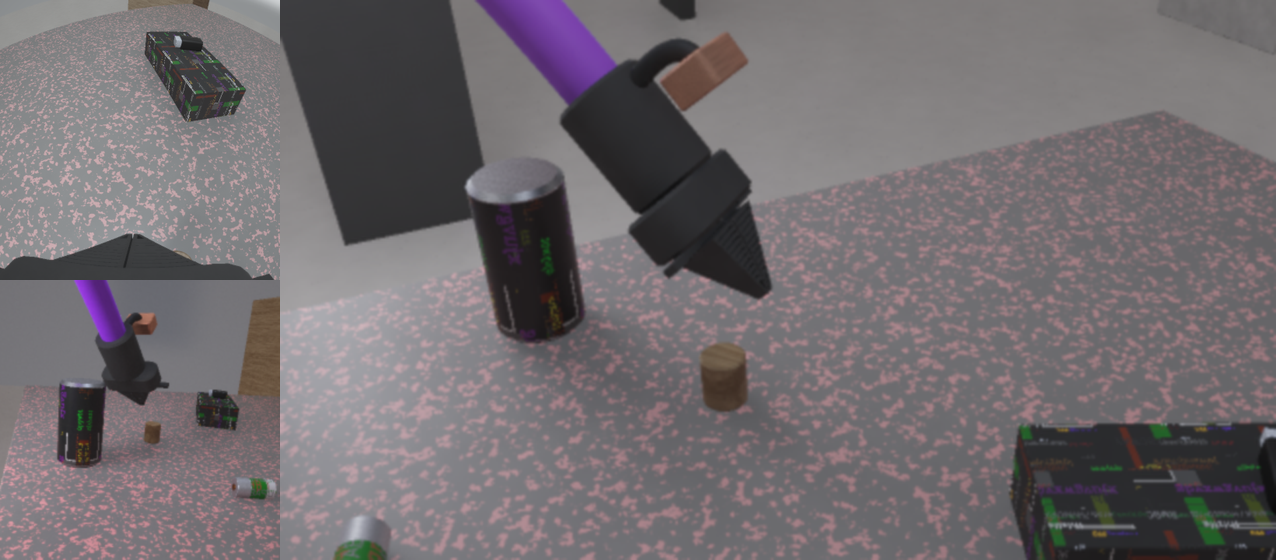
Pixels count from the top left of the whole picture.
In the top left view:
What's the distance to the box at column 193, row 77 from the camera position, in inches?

The depth of the box at column 193, row 77 is 10.3 inches.

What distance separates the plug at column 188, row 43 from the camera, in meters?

The plug at column 188, row 43 appears at a camera distance of 0.305 meters.

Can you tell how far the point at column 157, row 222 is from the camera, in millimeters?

In this image, the depth of the point at column 157, row 222 is roughly 193 millimeters.

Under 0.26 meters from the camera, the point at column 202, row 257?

Yes

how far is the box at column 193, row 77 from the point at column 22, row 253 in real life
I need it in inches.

The distance separating the point at column 22, row 253 and the box at column 193, row 77 is roughly 11.7 inches.

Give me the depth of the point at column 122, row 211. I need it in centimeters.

The z-distance from the camera to the point at column 122, row 211 is 19.9 centimeters.

